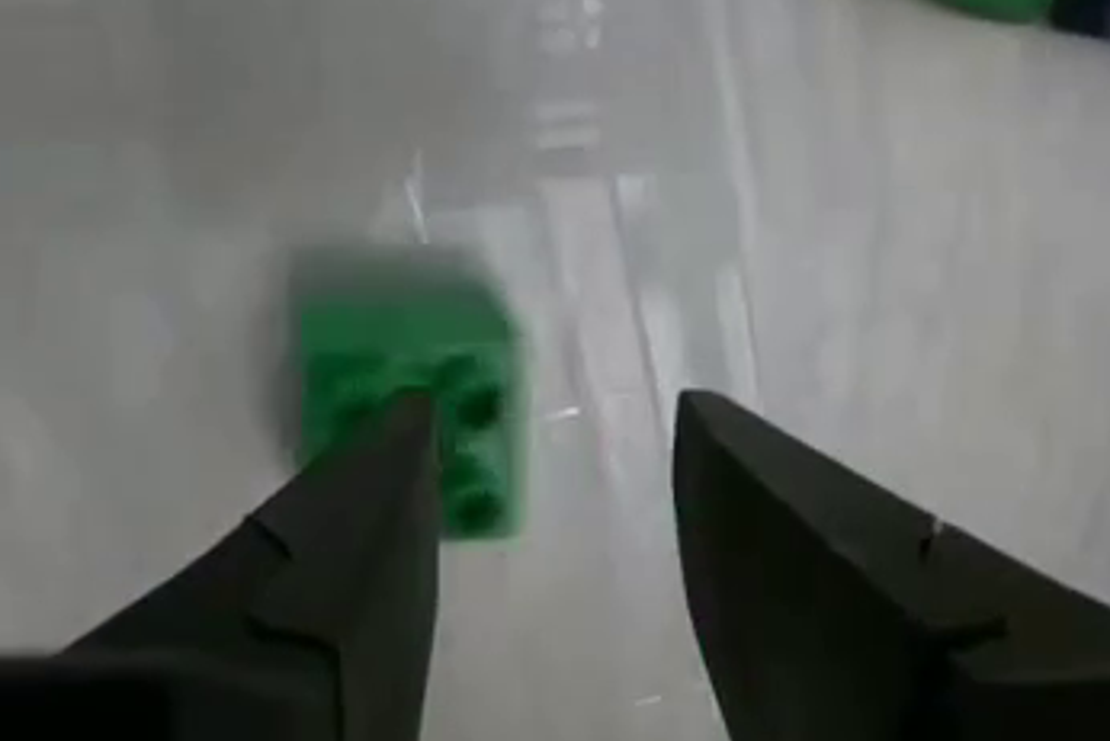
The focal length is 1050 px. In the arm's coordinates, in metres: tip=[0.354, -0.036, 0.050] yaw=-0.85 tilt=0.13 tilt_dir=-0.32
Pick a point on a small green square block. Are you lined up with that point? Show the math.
Small green square block: pixel (412, 328)
Spot straight below the gripper: (502, 312)
Error right in the picture ≈ -0.012 m
Error up in the picture ≈ -0.001 m
Picture right, in the arm's axes = (cos(yaw), sin(yaw)) = (cos(-0.85), sin(-0.85)) = (0.660, -0.751)
Picture up, in the arm's axes = (-sin(yaw), cos(yaw)) = (0.751, 0.660)
Move = error right × picture right + error up × picture up = -0.012 × (0.660, -0.751) + (-0.001) × (0.751, 0.660) = (-0.009, 0.008) m
Target = tip + move = (0.354, -0.036) + (-0.009, 0.008) = (0.345, -0.028) m
Length of the move = √((-0.009)² + 0.008²) = 0.012 m
Lined up (within 0.02 m)? 0.012 < 0.02, so yes
